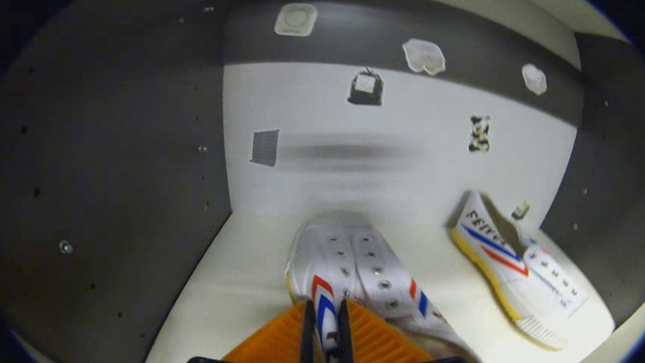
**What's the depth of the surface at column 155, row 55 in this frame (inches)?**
4 inches

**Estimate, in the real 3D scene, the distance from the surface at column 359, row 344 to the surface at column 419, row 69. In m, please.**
0.25 meters

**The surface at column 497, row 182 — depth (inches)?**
10 inches

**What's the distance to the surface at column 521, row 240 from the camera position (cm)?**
19 centimeters

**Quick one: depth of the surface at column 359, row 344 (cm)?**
8 centimeters

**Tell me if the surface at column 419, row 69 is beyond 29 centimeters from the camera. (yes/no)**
no

